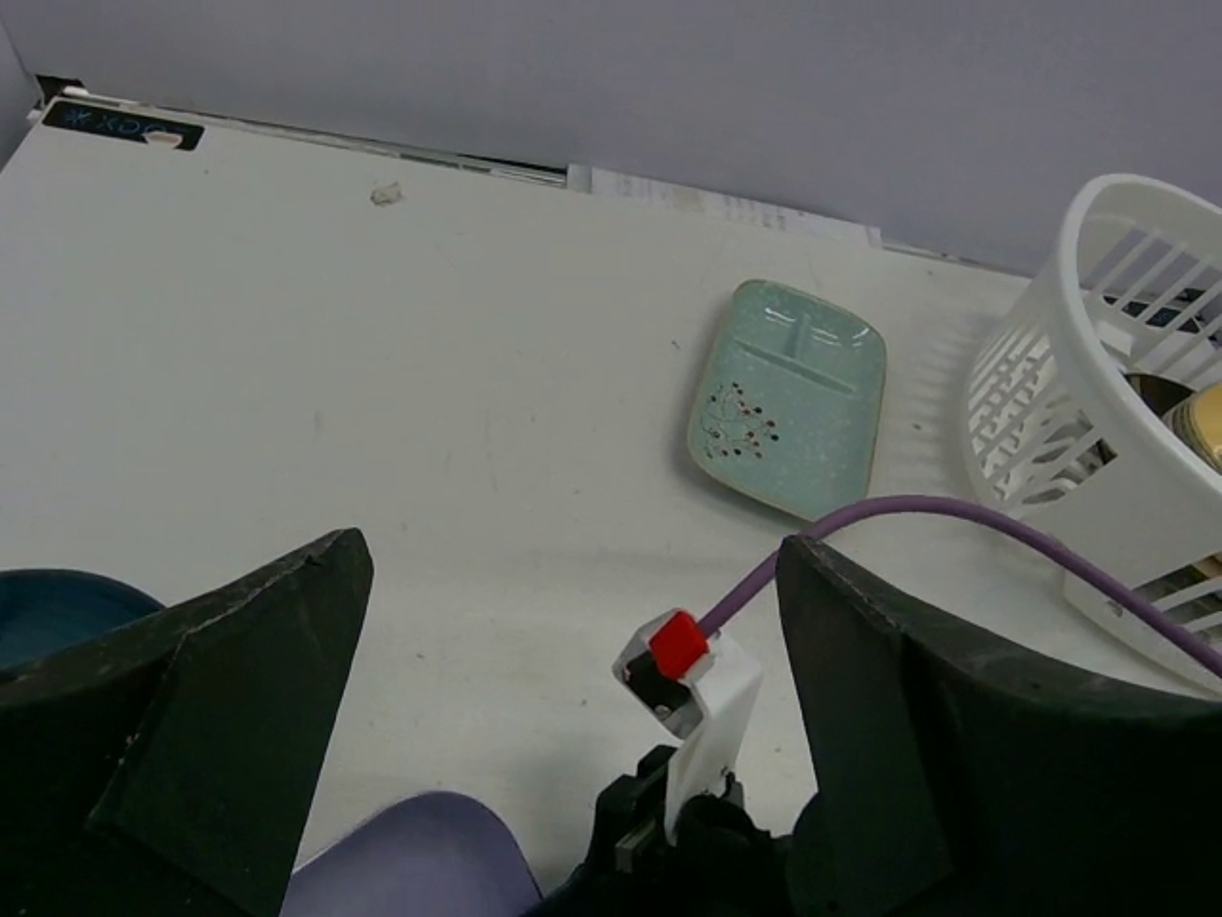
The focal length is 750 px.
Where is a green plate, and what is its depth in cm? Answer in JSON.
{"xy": [783, 430], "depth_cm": 55.3}
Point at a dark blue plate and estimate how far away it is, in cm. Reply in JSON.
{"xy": [52, 610], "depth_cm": 36.4}
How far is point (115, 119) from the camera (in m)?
0.594
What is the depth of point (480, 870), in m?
0.342
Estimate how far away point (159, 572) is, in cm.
40.8
